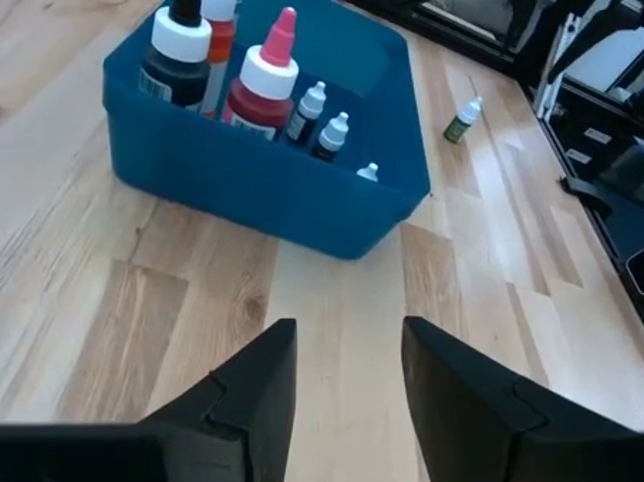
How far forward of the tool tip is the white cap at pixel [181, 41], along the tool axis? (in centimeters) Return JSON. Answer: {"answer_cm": 14.6}
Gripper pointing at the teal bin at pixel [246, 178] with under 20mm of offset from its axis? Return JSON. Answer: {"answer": false}
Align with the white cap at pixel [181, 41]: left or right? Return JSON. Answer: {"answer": "left"}
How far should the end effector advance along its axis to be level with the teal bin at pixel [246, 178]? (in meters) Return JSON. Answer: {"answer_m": 0.163}
